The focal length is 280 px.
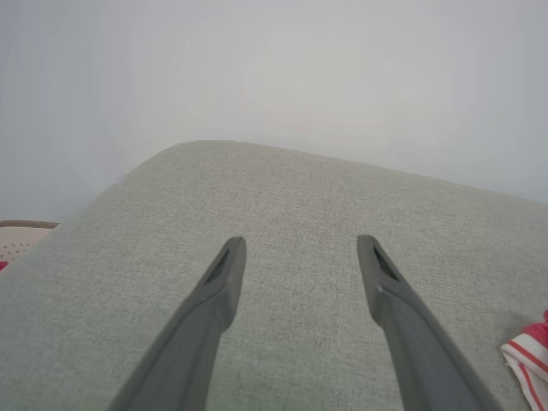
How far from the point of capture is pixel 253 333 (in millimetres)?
187

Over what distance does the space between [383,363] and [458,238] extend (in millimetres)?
143

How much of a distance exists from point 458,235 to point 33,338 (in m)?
0.34

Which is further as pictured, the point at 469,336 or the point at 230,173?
the point at 230,173

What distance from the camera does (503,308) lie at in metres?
0.18

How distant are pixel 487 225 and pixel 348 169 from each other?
16.6 cm

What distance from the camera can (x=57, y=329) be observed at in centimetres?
19.6

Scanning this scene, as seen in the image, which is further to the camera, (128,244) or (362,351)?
(128,244)

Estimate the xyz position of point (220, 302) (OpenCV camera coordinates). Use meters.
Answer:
(-0.015, 0.027, 0.080)

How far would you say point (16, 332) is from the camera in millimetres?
195

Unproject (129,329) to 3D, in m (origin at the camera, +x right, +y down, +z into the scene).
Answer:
(-0.096, 0.083, 0.195)

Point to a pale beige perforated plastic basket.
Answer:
(4, 243)

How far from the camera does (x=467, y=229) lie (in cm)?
24.7

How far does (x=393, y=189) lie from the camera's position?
309 mm

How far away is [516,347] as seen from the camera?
16.1 cm

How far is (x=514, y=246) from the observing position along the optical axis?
22.7cm

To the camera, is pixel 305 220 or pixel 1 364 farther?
pixel 305 220
